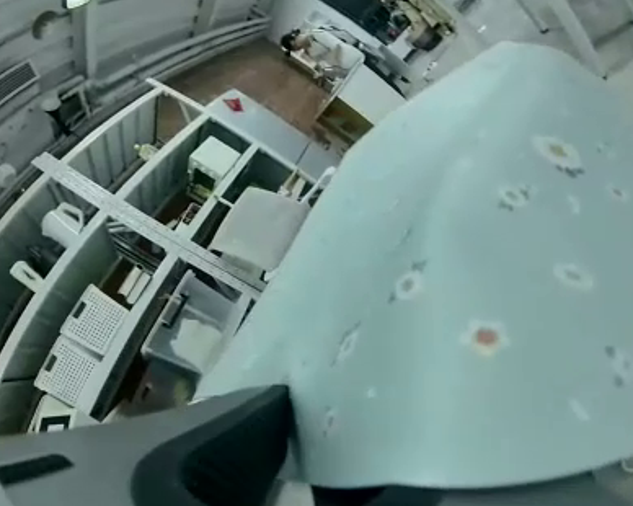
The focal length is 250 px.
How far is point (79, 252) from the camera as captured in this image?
824mm

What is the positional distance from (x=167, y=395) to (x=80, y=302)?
55.1 cm

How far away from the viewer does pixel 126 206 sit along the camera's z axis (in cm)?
100.9

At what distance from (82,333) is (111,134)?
1236 millimetres

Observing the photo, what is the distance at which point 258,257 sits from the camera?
3.682ft

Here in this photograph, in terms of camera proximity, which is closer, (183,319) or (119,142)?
(183,319)

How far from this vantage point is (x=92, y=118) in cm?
149.9

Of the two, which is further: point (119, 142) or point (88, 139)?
point (119, 142)

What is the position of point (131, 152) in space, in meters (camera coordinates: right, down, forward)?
(-1.419, -0.803, 1.531)

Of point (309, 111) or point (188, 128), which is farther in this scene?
point (309, 111)

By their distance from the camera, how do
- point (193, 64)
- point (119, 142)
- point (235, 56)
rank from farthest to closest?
point (235, 56), point (193, 64), point (119, 142)

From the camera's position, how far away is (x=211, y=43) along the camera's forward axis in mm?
2503

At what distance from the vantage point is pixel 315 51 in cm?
231.6

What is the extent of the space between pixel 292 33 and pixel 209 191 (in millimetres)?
2179

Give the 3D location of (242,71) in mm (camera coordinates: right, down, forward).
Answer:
(-1024, -2679, 3033)

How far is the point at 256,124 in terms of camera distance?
5.839 ft

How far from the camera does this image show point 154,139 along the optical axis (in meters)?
1.766

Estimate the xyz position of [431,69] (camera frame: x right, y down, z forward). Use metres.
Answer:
(1.379, -2.133, 2.400)

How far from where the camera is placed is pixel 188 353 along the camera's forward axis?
3.150ft

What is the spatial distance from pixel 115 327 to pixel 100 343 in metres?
0.093

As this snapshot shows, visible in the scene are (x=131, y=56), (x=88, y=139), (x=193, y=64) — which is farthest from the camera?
(x=193, y=64)

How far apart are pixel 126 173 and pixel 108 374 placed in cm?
160.8

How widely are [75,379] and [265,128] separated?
1987mm
